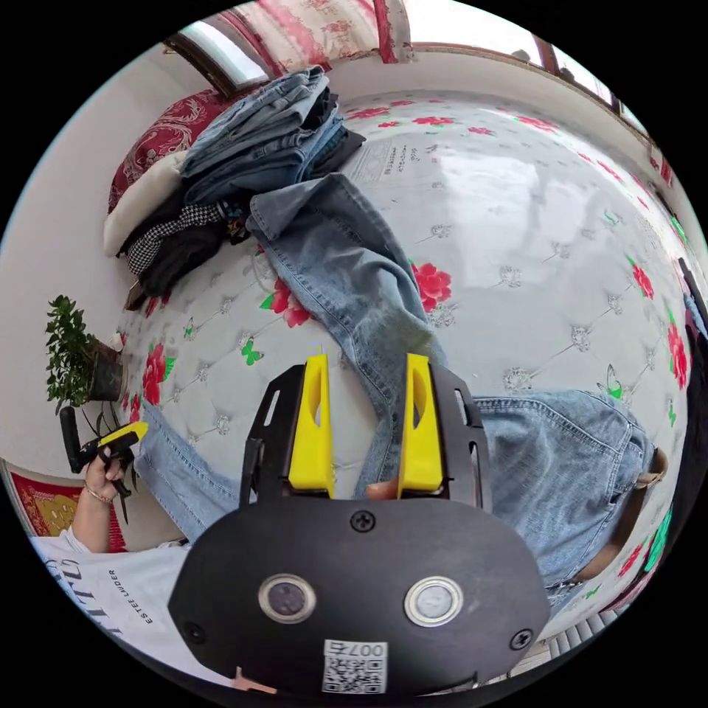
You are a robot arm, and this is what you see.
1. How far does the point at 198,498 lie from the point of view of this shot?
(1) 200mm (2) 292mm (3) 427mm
2
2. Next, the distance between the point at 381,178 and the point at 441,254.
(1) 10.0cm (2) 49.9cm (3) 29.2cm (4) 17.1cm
3
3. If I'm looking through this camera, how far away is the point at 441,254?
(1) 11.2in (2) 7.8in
1
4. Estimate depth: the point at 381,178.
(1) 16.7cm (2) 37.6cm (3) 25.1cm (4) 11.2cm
2
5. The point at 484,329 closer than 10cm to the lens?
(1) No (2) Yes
1
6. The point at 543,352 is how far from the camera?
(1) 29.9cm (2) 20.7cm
2
